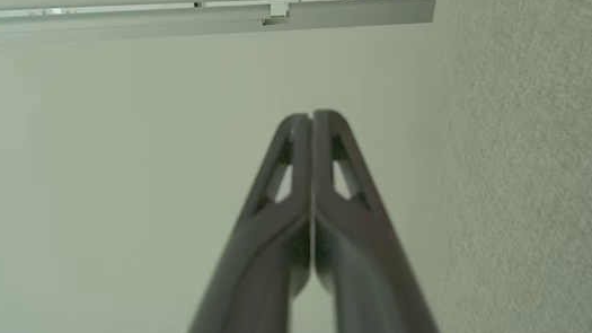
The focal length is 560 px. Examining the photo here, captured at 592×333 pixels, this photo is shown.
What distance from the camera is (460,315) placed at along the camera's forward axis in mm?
406

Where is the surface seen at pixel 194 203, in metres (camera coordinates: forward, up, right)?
(0.918, -0.059, -0.162)

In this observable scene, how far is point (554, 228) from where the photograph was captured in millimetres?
249

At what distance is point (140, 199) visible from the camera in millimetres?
899

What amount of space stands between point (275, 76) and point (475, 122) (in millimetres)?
491

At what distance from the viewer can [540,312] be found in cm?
27.0

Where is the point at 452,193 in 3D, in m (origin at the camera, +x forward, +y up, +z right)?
(0.396, -0.018, 0.110)

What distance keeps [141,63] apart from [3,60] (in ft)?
0.602

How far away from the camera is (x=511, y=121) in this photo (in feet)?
0.915

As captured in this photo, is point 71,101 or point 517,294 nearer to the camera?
point 517,294

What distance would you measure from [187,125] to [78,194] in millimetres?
215

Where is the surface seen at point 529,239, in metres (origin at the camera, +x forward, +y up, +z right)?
(0.273, -0.034, 0.112)

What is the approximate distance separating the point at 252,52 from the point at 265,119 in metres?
0.112

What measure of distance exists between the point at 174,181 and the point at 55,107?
0.210m

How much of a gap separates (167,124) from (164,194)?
0.132 metres

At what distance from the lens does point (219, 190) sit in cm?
90.9

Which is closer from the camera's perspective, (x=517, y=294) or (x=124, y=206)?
(x=517, y=294)

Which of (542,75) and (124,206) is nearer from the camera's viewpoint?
(542,75)

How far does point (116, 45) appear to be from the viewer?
0.736 metres

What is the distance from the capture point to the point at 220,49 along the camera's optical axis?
0.758 metres

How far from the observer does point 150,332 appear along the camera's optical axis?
3.624 feet
